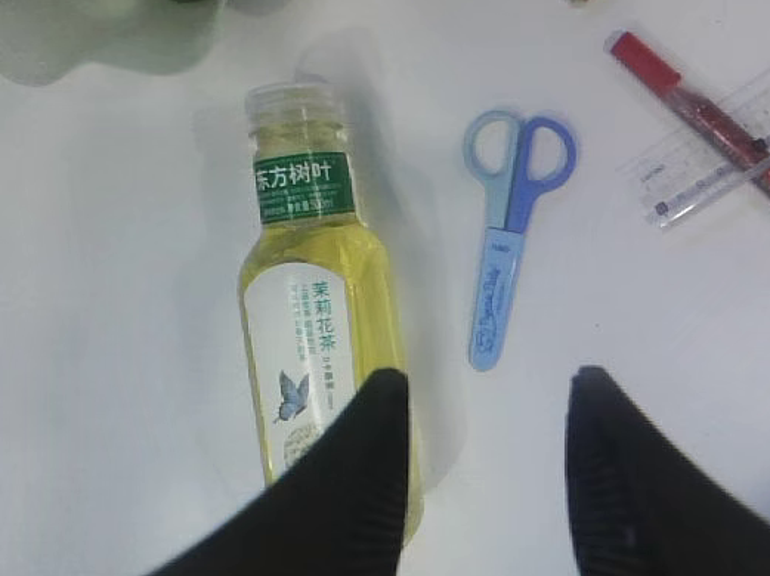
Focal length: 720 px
**Question:** The bottle: left or right of the hand?
(A) left
(B) right
**Answer:** A

**Question:** What is the forward (approach-axis) distance from the jaw tips to the scissors?
(A) 48.7 cm
(B) 22.6 cm
**Answer:** B

**Question:** Would the tool's pointing direction hit within 2 cm of the scissors?
(A) No
(B) Yes
**Answer:** A

**Question:** The bottle — how far ahead of the fingertips along the approach axis?
(A) 32.0 cm
(B) 8.7 cm
(C) 16.7 cm
(D) 61.4 cm
**Answer:** C

